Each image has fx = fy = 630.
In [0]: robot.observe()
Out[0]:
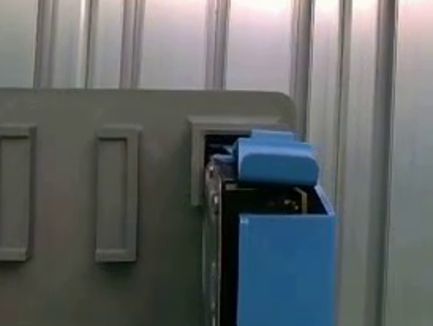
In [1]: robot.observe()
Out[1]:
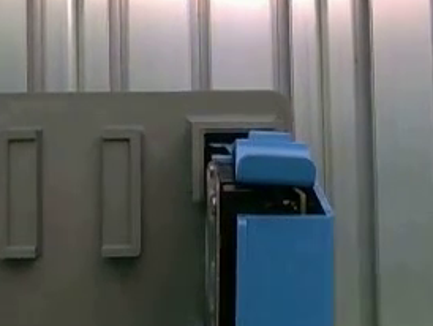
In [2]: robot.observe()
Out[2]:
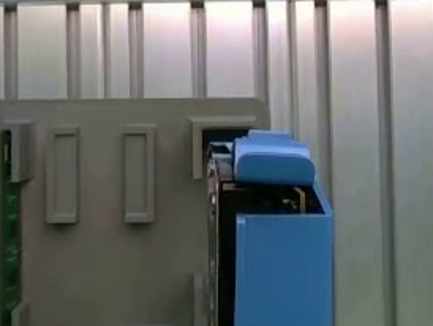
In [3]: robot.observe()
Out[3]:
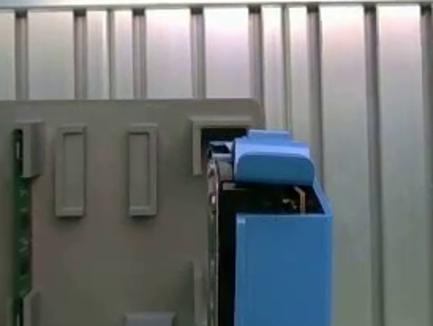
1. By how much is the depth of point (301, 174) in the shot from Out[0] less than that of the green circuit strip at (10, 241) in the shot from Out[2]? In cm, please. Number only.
23.3
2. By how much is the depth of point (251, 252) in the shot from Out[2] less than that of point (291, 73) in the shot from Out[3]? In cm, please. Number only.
30.1
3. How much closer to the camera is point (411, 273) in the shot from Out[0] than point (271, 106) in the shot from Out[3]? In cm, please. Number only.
12.6
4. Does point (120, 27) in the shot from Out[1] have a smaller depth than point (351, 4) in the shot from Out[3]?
yes
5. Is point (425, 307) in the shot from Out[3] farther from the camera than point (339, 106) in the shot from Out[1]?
yes
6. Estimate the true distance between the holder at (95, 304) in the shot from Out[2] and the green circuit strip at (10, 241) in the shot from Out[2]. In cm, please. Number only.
6.6
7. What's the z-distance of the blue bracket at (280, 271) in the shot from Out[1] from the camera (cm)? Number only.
12.6
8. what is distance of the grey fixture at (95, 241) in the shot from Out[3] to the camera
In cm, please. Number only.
41.7
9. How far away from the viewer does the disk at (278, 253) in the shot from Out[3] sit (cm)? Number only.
12.2
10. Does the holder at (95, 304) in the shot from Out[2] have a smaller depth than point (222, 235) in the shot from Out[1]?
no
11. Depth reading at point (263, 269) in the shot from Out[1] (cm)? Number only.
12.6
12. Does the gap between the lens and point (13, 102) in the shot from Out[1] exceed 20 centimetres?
yes
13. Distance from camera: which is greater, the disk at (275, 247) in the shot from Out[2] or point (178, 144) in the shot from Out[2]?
point (178, 144) in the shot from Out[2]
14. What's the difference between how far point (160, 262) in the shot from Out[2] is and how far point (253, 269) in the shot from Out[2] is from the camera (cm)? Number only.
27.1
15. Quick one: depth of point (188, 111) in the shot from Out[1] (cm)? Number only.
29.3
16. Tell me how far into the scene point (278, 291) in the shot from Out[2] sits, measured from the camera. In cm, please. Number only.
12.3
